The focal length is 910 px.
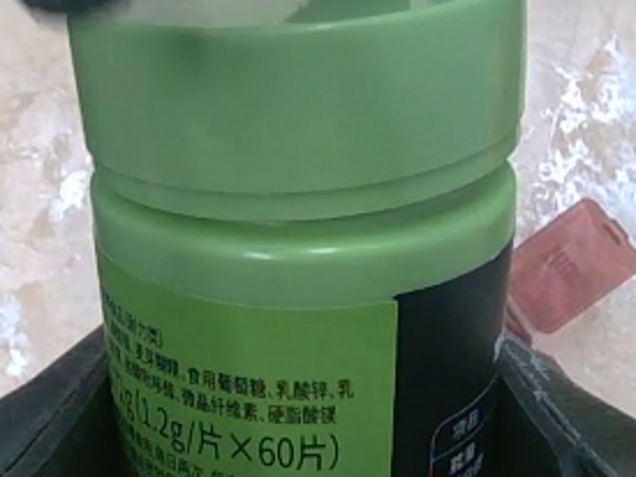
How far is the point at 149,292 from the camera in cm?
9.0

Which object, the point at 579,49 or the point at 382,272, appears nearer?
the point at 382,272

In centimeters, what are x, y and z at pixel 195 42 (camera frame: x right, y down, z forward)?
(-1.0, -1.6, 7.7)

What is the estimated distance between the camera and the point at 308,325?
0.282ft

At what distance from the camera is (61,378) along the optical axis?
111mm

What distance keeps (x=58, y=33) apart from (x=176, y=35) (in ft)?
0.92

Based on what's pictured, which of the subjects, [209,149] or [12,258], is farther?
[12,258]

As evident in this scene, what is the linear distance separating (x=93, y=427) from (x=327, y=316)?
3.5cm

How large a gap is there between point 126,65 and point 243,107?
0.039 ft

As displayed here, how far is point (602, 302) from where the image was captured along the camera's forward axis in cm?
30.7

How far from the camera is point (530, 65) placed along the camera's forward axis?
12.92 inches

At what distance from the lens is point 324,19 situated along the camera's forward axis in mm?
77

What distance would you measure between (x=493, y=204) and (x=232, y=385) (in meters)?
0.03

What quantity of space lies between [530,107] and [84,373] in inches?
9.62

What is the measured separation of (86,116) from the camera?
0.09 meters

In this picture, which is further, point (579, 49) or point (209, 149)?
point (579, 49)

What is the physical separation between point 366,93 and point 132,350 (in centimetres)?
3.9

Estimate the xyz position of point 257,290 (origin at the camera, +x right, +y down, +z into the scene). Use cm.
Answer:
(-0.6, 0.5, 8.4)

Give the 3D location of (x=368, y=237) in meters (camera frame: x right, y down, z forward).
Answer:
(0.005, 0.000, 0.084)

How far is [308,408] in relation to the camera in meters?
0.09

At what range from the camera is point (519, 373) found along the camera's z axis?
0.382 ft
